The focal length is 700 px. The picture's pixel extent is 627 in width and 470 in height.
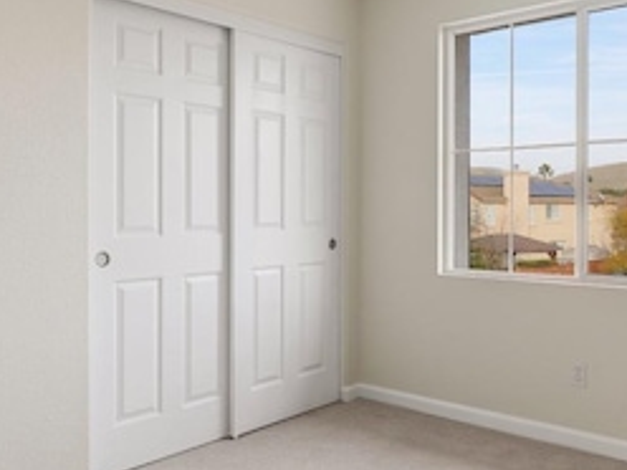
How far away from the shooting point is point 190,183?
138 inches

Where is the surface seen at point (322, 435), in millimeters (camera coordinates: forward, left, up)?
(3674, -67, -1033)

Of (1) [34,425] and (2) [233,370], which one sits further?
(2) [233,370]

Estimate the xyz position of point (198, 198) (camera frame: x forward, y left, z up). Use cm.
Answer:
(354, 55, 19)

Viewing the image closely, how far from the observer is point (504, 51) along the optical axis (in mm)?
3693

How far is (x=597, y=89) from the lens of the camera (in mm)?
3291

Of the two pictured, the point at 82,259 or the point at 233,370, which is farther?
the point at 233,370

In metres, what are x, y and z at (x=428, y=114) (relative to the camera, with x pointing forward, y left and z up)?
(3.92, -0.67, 0.69)

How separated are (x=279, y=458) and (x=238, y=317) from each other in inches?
29.5

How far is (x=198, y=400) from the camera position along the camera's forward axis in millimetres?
3579

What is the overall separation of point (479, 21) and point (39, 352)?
8.83 feet

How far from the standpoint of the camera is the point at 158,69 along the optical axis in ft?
10.9

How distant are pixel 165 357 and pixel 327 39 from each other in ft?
6.53

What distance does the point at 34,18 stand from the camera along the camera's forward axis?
111 inches

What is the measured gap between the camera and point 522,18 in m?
3.58

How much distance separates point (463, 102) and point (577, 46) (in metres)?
0.75

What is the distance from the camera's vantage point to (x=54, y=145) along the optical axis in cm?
289

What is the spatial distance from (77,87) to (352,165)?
1791 mm

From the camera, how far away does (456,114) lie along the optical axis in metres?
3.92

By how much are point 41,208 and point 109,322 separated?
62cm

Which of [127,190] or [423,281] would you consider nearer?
[127,190]
